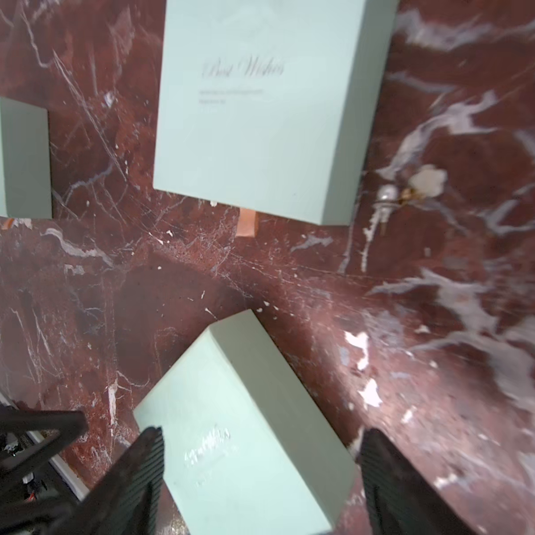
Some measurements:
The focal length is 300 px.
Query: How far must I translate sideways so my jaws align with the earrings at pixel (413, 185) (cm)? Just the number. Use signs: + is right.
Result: +6.0
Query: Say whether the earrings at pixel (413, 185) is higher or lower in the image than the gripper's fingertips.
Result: higher
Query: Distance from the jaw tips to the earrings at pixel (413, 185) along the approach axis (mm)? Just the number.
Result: 59
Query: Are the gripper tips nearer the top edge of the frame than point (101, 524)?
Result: yes
